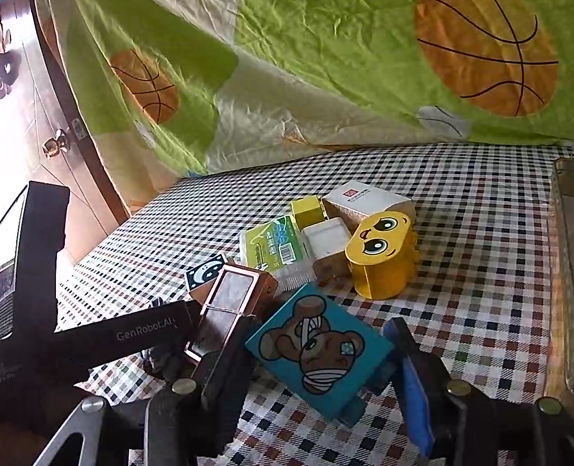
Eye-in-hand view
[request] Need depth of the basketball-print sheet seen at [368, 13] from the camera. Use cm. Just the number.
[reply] 27.9
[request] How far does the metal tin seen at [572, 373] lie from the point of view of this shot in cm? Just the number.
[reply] 7.1
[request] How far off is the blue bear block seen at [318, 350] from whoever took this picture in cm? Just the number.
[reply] 9.5
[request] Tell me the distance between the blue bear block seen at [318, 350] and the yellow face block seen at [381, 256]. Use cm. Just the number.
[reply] 11.0
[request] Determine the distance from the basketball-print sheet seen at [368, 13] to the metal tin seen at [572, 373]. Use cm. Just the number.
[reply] 35.5
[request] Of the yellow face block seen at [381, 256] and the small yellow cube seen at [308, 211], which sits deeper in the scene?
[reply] small yellow cube
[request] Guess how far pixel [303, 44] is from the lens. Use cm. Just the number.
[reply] 33.8
